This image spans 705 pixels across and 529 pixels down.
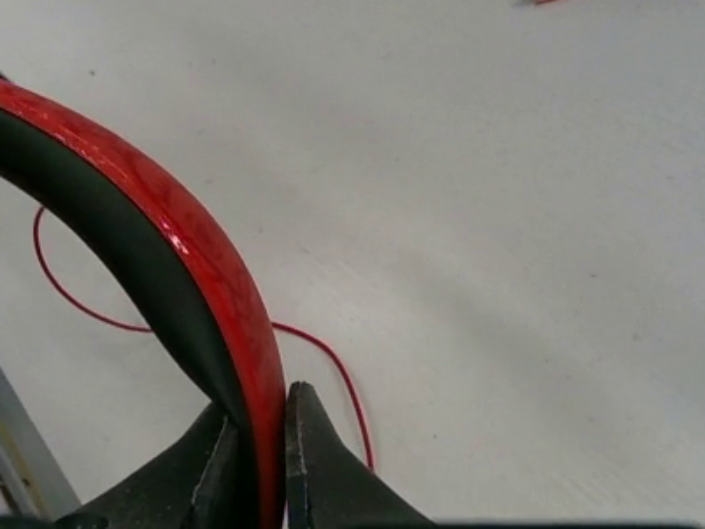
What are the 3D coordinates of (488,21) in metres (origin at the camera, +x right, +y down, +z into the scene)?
(0.089, -0.160, 0.476)

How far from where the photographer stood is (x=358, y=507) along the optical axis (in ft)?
0.274

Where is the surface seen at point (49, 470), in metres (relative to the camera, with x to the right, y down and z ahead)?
(-0.195, 0.132, 0.420)

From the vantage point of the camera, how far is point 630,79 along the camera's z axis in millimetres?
419

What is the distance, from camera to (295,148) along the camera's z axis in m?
0.481

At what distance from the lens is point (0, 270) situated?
52.3 centimetres

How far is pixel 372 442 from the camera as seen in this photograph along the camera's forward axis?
1.191ft

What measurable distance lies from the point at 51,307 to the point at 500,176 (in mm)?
325

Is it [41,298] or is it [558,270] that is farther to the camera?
[41,298]

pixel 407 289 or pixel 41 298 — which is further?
pixel 41 298

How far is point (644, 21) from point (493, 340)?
22.1 cm

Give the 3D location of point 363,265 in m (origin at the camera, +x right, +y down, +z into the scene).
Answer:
(0.006, 0.001, 0.418)

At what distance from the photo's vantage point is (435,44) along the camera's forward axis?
0.482 metres

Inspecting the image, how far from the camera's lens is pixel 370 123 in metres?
0.469

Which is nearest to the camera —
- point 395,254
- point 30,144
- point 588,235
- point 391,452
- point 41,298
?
point 30,144

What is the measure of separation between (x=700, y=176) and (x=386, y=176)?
0.175m

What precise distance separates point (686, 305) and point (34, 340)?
0.415 m

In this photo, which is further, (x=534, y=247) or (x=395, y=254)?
(x=395, y=254)

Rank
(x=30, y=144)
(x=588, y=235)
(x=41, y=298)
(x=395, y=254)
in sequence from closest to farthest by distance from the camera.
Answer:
1. (x=30, y=144)
2. (x=588, y=235)
3. (x=395, y=254)
4. (x=41, y=298)

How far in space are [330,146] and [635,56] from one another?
7.53 inches

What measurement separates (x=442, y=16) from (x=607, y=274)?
227 mm

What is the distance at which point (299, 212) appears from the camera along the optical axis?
45.2 cm

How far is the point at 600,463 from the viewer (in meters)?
0.324
